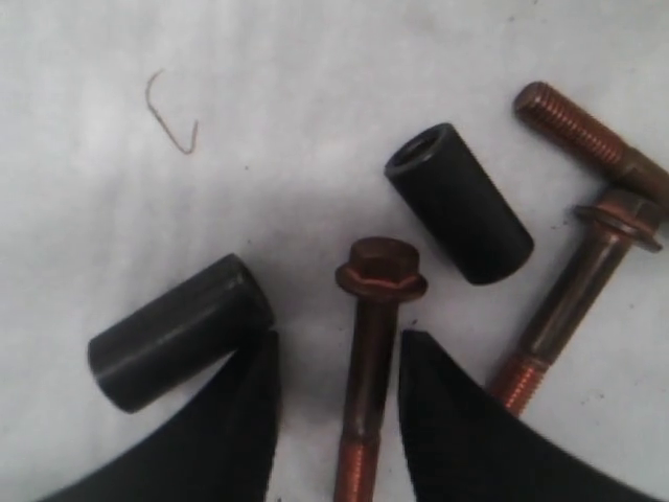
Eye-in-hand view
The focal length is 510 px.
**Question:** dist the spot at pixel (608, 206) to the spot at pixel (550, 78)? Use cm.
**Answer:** 3.3 centimeters

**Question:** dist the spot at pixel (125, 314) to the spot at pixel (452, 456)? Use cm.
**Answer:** 7.6 centimeters

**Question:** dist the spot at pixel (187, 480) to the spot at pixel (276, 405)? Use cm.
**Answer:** 4.9 centimeters

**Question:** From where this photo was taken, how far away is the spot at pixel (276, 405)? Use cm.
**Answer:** 11.2 centimeters

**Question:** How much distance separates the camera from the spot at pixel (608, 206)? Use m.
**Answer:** 0.121 meters

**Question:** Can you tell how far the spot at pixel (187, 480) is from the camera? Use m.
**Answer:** 0.063 meters

